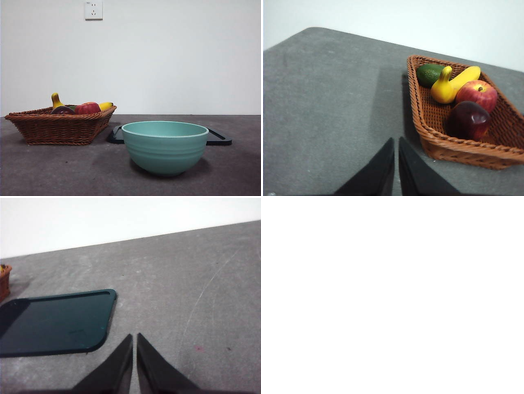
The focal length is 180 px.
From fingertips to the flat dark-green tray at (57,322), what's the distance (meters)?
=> 0.262
